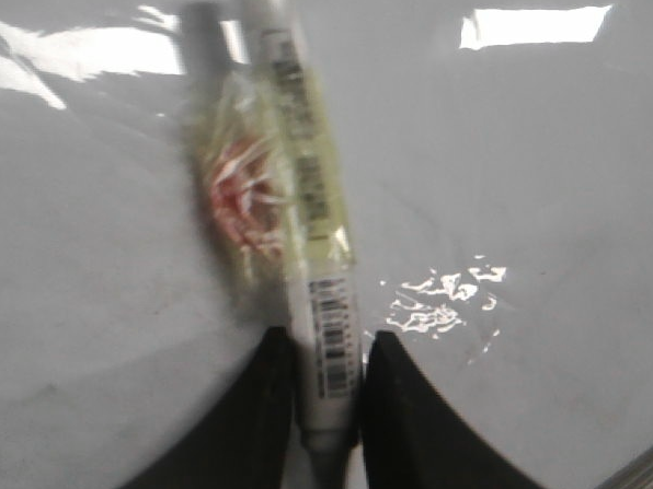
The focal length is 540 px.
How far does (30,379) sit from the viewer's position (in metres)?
0.117

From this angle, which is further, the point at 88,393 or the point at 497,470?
the point at 88,393

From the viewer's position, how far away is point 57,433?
0.387 feet

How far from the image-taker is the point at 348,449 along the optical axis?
10.8 cm

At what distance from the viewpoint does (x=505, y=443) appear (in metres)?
0.170

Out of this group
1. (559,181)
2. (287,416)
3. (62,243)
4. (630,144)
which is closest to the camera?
(287,416)

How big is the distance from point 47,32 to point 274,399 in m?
0.097

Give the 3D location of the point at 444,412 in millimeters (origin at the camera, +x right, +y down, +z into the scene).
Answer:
(18, 26, 84)

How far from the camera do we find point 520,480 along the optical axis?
0.068 meters

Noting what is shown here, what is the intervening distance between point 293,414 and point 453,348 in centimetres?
7.3

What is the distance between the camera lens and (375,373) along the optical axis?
10.0cm

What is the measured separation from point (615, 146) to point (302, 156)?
0.154m

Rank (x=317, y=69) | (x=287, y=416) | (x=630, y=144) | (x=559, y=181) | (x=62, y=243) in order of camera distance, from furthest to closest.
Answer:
(x=630, y=144) > (x=559, y=181) > (x=317, y=69) > (x=62, y=243) > (x=287, y=416)

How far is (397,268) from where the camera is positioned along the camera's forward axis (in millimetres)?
159

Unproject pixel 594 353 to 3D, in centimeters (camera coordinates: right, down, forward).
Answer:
(9.4, 3.8, 19.2)

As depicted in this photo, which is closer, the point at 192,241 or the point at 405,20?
the point at 192,241

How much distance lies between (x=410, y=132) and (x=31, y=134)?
0.102 meters

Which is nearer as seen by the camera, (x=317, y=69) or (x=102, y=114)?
(x=102, y=114)

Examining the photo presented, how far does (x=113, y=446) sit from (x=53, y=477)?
12 millimetres

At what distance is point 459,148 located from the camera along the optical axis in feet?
0.569

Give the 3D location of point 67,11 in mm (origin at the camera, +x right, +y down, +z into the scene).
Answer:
(-60, -54, 124)

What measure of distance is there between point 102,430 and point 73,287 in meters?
0.032

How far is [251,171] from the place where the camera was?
117mm
